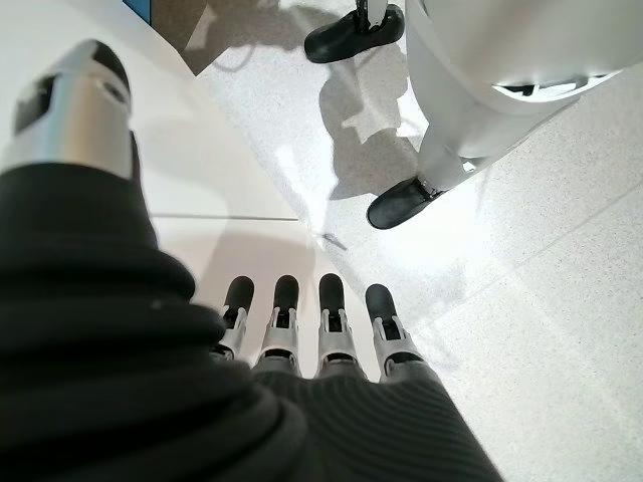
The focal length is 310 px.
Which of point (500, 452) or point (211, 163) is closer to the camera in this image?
point (211, 163)

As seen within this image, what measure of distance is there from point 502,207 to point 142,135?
579mm

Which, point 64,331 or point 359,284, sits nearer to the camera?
point 64,331

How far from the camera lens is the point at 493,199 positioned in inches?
22.59

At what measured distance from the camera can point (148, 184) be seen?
208mm

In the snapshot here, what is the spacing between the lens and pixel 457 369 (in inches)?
22.28

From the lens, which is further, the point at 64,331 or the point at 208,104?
the point at 208,104

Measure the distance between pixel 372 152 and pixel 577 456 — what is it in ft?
1.995

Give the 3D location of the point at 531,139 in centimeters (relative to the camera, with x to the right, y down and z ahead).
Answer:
(40.4, -14.7, 56.8)

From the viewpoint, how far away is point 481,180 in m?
0.578

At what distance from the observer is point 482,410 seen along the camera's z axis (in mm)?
556

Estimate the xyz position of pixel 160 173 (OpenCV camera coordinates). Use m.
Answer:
(-0.101, -0.036, 0.232)

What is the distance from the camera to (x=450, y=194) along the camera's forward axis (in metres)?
0.585

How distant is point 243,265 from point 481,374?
52.4 cm

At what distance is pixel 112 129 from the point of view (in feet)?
0.257

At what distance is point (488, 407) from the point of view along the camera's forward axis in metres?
0.554

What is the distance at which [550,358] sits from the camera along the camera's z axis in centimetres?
54.6

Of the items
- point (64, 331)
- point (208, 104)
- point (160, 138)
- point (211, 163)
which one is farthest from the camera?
point (208, 104)

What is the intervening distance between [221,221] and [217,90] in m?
0.489

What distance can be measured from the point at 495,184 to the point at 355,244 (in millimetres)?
267

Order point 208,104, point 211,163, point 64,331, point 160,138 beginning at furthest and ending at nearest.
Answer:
point 208,104
point 211,163
point 160,138
point 64,331

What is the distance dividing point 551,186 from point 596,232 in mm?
103

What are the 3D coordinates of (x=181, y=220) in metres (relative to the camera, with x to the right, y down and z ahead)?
(-0.080, -0.002, 0.213)
